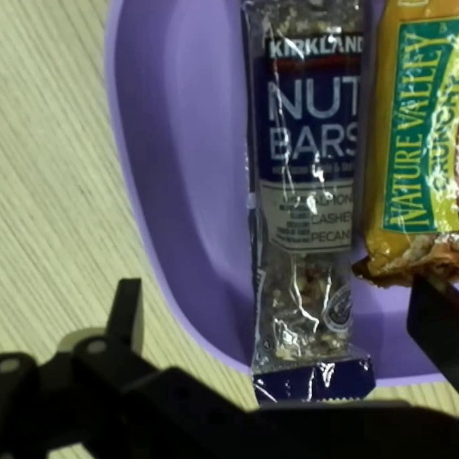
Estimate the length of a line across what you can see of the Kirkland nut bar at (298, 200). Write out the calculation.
True span ~ 3.7 cm
Endpoints: (248, 202), (355, 199)
Span in the image = sqrt((355 - 248)**2 + (202 - 199)**2) = 107 px
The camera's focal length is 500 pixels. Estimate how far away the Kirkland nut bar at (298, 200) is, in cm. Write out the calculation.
Depth = focal length * true span / span in the image = 500 * 3.7 / 107 = 17.3 cm
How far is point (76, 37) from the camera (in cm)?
17.9
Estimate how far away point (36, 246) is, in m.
0.216
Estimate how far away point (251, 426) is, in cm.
8.0
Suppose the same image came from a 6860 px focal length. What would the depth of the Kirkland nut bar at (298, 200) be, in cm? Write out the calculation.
Depth = focal length * true span / span in the image = 6860 * 3.7 / 107 = 237.2 cm
